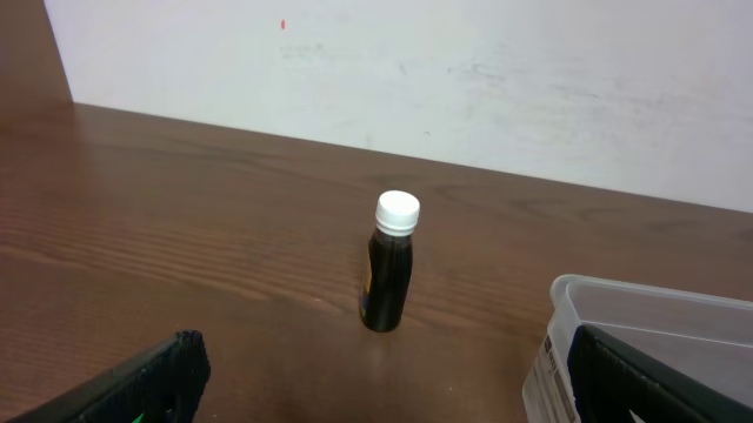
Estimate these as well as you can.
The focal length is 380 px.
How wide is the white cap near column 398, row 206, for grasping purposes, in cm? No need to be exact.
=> 3 centimeters
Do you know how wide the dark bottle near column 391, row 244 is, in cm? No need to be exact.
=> 3 centimeters
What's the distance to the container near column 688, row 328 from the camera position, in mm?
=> 247 millimeters
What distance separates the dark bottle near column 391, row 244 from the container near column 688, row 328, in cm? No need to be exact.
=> 20 centimeters
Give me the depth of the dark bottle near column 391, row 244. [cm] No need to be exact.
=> 27 centimeters
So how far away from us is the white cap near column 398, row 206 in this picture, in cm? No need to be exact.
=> 26 centimeters
